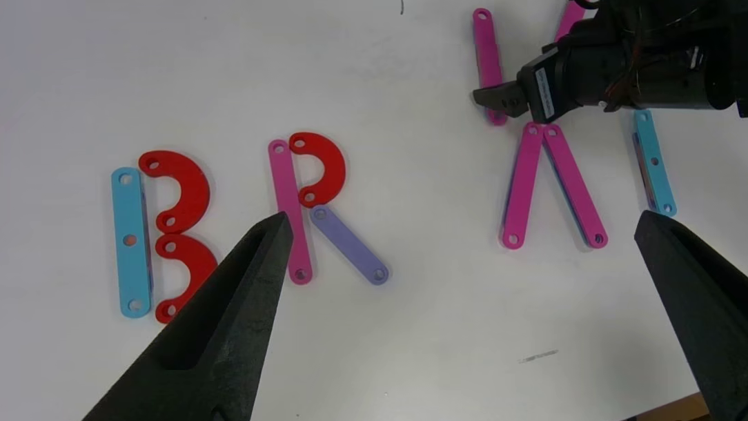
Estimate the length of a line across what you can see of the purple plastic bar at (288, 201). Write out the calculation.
Actual size: about 13.1 cm
Opposite edges: (278, 139), (302, 284)
Size in pixels = sqrt((302 - 278)^2 + (284 - 139)^2) = 147 px
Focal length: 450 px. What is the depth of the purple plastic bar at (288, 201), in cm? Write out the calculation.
Distance = focal length * actual size / size in pixels = 450 * 13.1 / 147 = 40.1 cm
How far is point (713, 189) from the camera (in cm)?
47.3
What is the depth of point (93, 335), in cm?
33.2
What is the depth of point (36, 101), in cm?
36.5
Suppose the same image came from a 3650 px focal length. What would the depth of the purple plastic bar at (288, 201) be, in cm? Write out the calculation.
Distance = focal length * actual size / size in pixels = 3650 * 13.1 / 147 = 325.3 cm
